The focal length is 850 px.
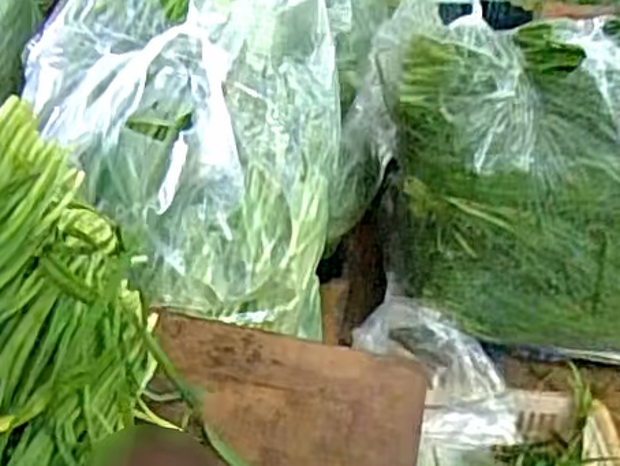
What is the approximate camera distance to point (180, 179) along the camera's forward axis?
725 mm

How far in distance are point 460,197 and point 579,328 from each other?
283 millimetres

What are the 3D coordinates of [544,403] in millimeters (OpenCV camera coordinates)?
(348, 256, 1306)

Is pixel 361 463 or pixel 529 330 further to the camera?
pixel 529 330

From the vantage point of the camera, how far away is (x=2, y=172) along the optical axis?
551 millimetres

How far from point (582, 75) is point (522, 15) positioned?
882 millimetres

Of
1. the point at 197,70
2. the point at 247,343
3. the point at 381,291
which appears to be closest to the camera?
the point at 247,343

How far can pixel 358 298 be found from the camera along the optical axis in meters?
1.513

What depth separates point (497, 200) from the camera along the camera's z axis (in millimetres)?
1214

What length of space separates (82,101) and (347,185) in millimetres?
644

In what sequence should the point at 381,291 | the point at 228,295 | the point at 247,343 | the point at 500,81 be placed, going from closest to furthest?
the point at 247,343
the point at 228,295
the point at 500,81
the point at 381,291

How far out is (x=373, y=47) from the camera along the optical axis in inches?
53.44

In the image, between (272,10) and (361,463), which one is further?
(272,10)

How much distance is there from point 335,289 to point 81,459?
0.968 meters

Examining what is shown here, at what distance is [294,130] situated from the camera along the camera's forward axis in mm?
885

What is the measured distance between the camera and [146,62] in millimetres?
834

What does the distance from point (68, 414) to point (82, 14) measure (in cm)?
51.5

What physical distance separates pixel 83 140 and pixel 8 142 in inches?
7.23

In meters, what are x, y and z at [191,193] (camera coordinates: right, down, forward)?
(-0.106, -0.035, 0.755)

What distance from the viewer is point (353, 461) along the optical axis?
582 mm

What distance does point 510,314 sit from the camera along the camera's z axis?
1303mm

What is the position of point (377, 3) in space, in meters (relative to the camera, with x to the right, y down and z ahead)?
(0.110, -0.381, 1.444)

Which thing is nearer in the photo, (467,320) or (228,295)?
(228,295)
